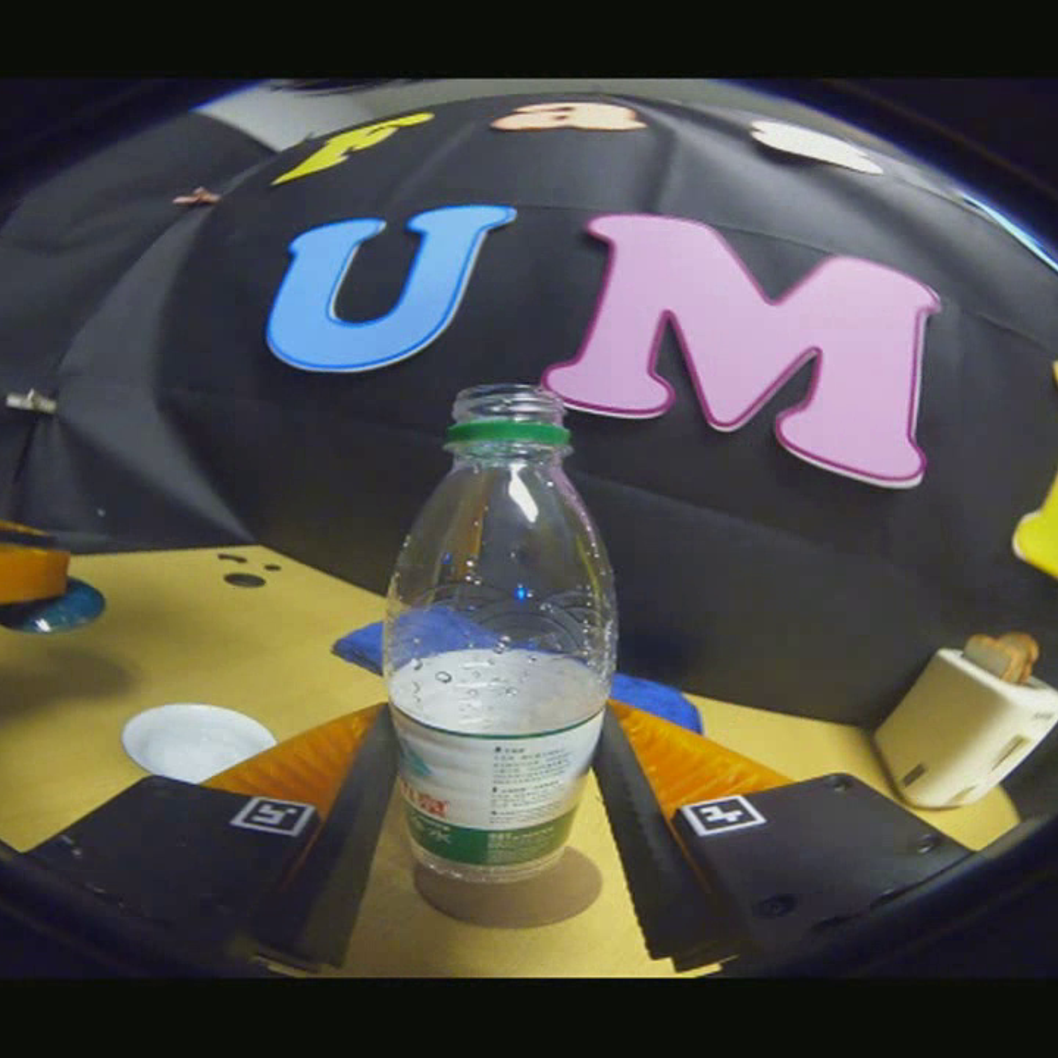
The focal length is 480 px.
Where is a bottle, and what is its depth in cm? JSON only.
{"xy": [503, 600], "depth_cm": 11.2}
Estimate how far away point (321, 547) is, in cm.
70.5
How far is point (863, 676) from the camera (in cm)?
43.5
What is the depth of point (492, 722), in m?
0.11
